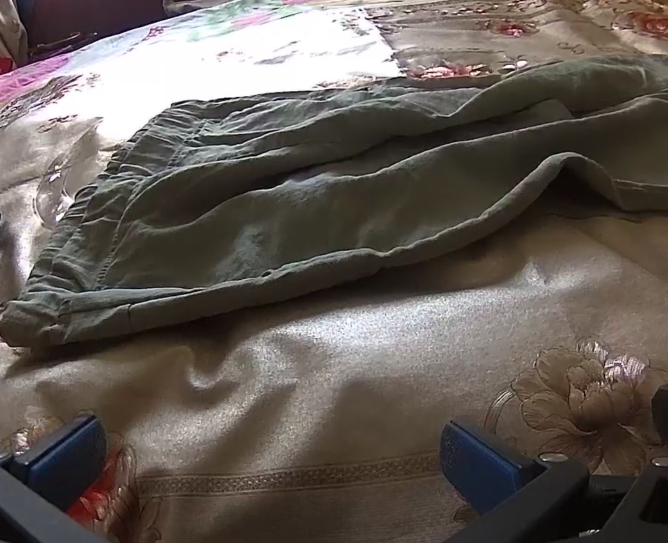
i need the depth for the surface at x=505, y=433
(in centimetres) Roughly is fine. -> Approx. 16 centimetres
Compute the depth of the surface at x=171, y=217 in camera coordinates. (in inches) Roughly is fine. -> Approx. 12 inches
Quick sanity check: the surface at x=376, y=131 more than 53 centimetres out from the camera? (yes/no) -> No
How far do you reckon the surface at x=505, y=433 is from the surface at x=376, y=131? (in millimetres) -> Approx. 231 millimetres
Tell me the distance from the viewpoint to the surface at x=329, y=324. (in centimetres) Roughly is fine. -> Approx. 21 centimetres
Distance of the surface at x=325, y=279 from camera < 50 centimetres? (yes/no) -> Yes
